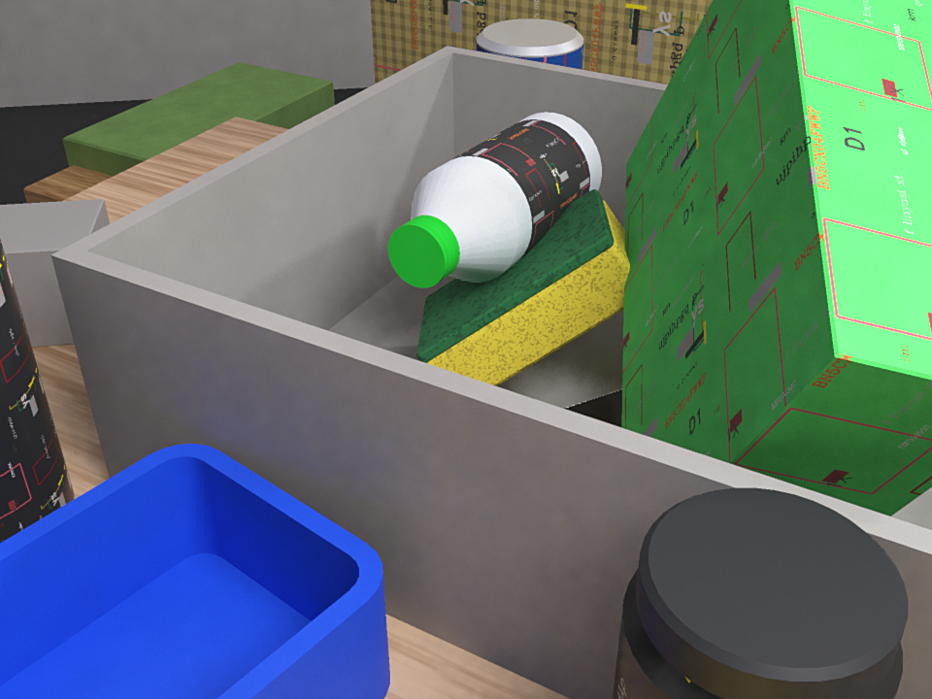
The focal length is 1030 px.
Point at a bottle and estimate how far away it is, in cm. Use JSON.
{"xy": [494, 201], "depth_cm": 46.7}
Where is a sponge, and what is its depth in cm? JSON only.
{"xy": [531, 299], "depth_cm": 47.2}
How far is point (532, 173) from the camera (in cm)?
49.1
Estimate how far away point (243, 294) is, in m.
0.498
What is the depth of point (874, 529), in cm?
27.2
